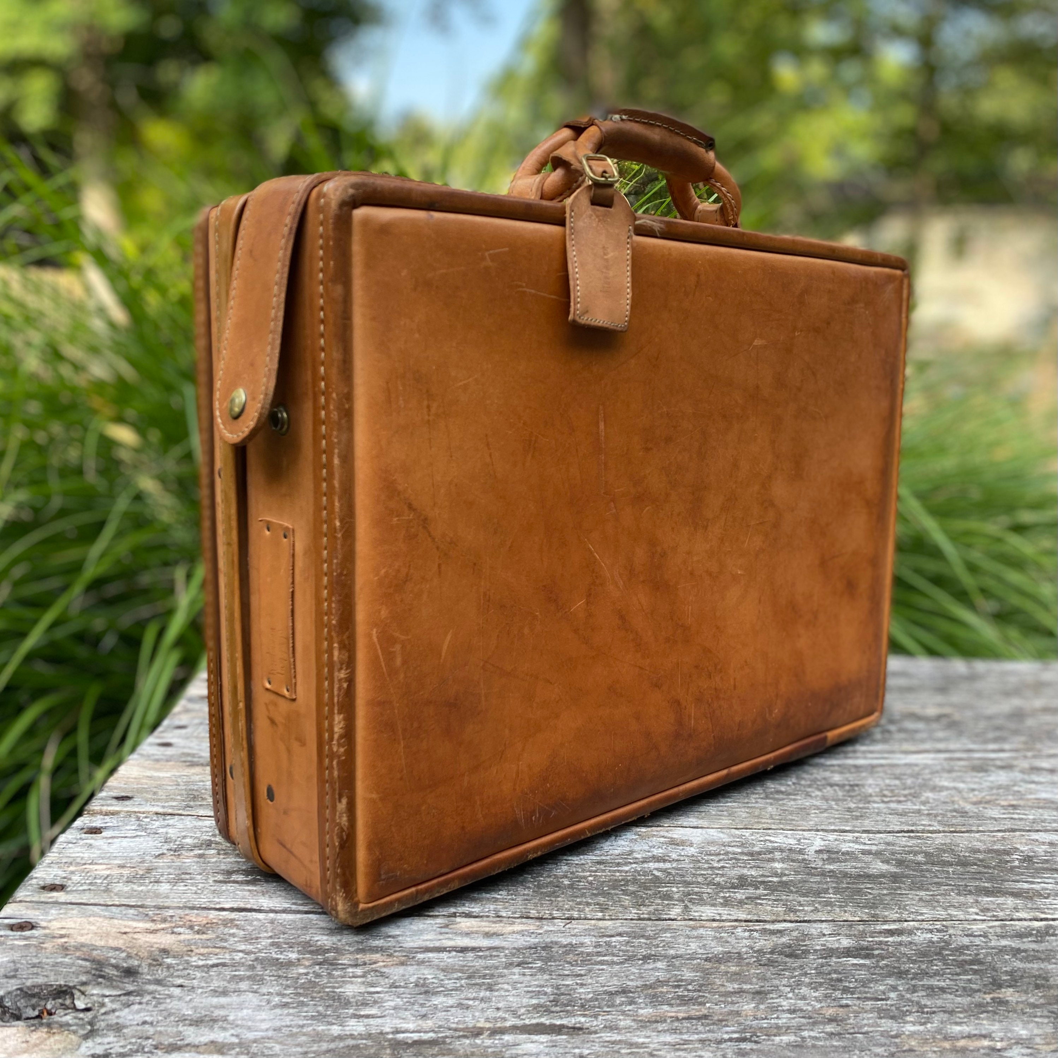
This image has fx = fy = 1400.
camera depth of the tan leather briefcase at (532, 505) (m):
0.80
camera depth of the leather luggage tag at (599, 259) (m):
0.79
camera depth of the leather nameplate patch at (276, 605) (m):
0.77
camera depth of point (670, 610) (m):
0.88
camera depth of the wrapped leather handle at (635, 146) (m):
0.86
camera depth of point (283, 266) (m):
0.73
